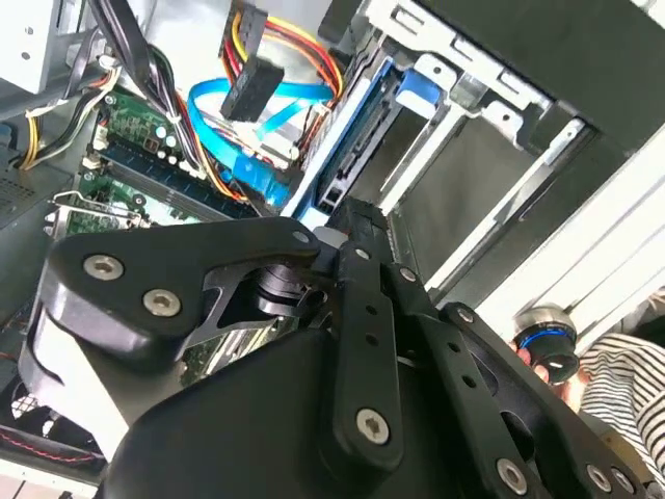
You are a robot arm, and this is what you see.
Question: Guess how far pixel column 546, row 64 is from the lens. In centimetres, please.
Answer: Around 14.5 centimetres.

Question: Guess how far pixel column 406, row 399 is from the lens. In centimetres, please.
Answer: Around 8.2 centimetres.

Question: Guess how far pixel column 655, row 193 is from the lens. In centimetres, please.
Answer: Around 35.8 centimetres.

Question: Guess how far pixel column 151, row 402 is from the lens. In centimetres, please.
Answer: Around 6.5 centimetres.

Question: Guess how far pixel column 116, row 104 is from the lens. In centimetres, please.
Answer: Around 31.1 centimetres.

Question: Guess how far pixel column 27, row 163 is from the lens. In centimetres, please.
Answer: Around 32.2 centimetres.

